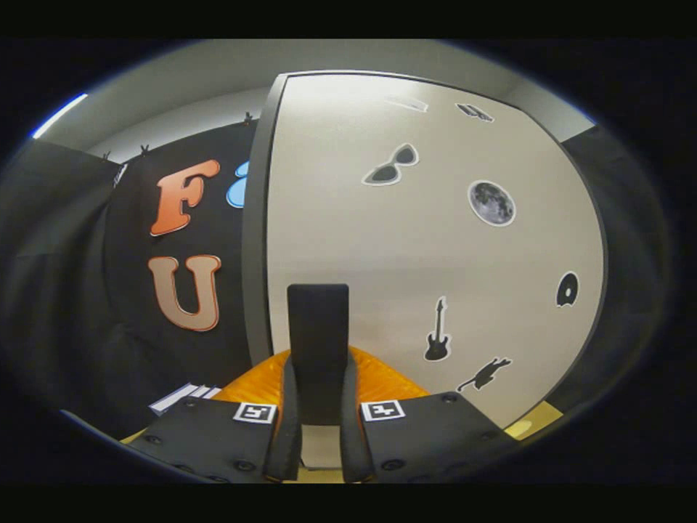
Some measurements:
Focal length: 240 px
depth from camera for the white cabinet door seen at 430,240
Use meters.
0.156 m.
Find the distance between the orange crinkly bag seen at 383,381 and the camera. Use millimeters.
97 mm.
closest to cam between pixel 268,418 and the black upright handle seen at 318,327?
Pixel 268,418.
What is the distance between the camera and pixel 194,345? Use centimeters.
59.2 cm.
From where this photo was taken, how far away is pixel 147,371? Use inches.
23.7 in.
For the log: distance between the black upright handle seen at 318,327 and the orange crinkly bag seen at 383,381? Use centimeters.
4.5 cm.
